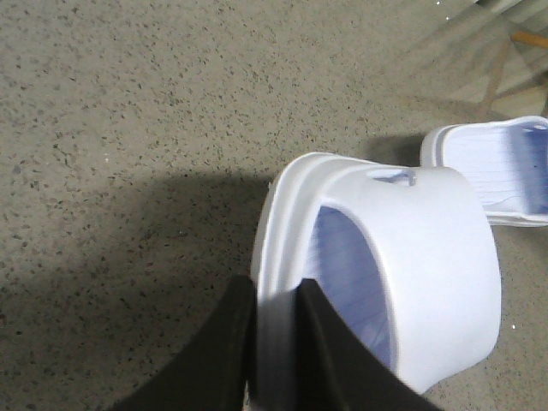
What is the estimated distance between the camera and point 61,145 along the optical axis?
20.5cm

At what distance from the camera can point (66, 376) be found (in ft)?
0.569

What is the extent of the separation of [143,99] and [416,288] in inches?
7.10

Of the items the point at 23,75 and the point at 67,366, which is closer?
the point at 67,366

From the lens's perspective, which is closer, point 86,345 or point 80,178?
point 86,345

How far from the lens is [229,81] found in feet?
0.970

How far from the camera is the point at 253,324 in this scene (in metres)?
0.098

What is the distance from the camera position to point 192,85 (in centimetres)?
27.2

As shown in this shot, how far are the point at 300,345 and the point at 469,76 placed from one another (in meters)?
0.629

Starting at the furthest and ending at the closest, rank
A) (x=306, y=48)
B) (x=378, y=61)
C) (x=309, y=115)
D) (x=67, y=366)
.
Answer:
(x=378, y=61)
(x=306, y=48)
(x=309, y=115)
(x=67, y=366)

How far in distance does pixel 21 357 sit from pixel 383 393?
0.513ft

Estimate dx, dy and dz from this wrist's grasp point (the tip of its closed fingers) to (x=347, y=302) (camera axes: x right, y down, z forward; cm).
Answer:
(2.8, 1.1, 4.6)

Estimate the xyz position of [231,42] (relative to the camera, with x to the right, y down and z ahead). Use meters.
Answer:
(-0.032, -0.107, 0.311)

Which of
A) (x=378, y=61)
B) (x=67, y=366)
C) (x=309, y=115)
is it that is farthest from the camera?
(x=378, y=61)

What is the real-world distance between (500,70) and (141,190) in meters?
0.717

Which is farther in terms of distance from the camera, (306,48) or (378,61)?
(378,61)

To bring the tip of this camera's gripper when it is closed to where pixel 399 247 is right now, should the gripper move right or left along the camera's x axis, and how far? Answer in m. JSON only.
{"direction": "right", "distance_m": 0.044}

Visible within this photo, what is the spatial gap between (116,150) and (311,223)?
135 mm

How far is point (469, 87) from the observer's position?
0.608 m

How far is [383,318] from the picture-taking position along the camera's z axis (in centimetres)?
14.7

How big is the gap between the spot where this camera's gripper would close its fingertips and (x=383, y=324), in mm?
51

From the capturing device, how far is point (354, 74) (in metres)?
0.412

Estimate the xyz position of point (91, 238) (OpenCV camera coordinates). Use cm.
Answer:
(-8.6, 2.3, 19.9)

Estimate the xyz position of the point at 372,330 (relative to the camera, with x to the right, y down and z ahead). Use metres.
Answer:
(0.035, 0.052, 0.154)

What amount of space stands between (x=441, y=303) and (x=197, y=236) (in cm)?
13.3

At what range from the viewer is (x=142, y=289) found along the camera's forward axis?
206mm

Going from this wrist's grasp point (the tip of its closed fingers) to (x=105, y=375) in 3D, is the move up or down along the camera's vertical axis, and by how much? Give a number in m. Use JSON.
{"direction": "down", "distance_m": 0.047}
